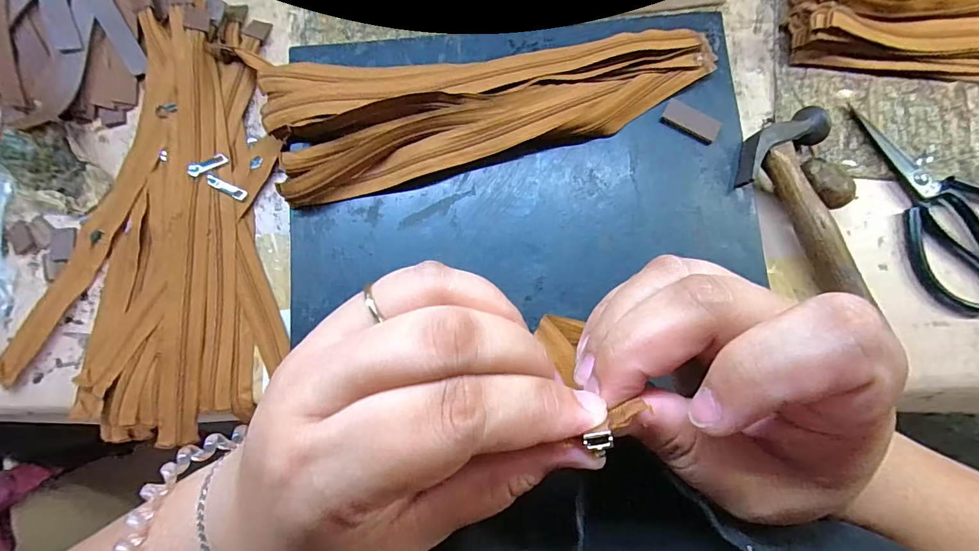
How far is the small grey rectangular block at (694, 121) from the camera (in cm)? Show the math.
Edges: (664, 107), (718, 135)
Physical size ≈ 5.3 cm
Apparent size = √((718 - 664)² + (135 - 107)²) = 61 px
Focal length ≈ 430 px
Depth = focal length × physical size / apparent size = 430 × 5.3 / 61 = 37.4 cm
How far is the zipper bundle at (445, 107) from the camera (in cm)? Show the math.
Edges: (259, 89), (715, 67)
Physical size ≈ 39.4 cm
Apparent size = √((715 - 259)² + (89 - 67)²) = 457 px
Depth = focal length × physical size / apparent size = 430 × 39.4 / 457 = 37.1 cm
